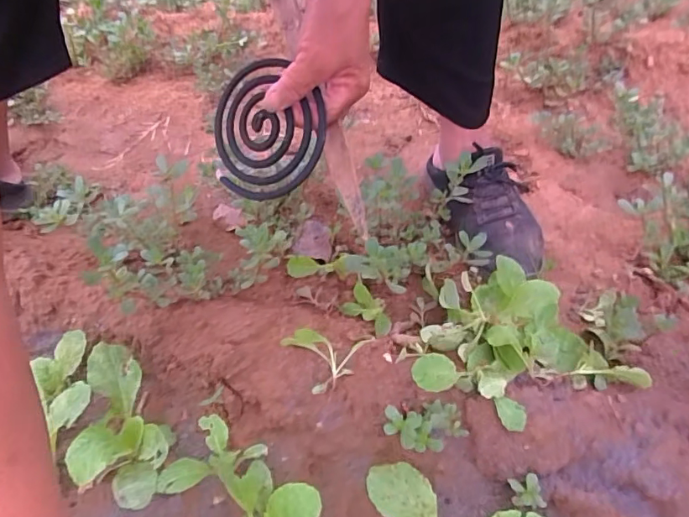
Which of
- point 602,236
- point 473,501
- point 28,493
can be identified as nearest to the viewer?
point 28,493

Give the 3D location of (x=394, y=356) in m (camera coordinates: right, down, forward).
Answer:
(0.043, 0.087, 0.448)

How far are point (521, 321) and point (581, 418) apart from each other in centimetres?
9.6

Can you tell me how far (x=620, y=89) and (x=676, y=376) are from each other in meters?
0.450

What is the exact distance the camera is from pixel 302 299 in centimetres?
53.6

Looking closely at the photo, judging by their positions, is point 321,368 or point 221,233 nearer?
point 321,368

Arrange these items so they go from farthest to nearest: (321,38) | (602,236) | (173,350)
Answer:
(602,236) > (173,350) > (321,38)

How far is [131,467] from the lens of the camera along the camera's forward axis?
0.393m

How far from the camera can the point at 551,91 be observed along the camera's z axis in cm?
82.6

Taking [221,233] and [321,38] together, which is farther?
[221,233]

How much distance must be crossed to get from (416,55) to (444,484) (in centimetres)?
42.7

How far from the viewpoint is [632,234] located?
2.137 ft

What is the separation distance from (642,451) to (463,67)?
40.3cm

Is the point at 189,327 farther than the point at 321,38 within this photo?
Yes

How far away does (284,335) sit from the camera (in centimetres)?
48.0

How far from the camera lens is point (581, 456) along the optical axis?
1.321 feet

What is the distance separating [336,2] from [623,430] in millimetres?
393

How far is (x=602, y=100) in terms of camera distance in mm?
831

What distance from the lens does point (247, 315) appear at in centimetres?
48.0

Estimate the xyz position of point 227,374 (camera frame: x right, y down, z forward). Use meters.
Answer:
(-0.109, 0.107, 0.454)

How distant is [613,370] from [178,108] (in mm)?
801

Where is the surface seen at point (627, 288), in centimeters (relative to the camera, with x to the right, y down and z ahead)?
(31.2, 3.2, 56.9)

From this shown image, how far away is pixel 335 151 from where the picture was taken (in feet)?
1.333
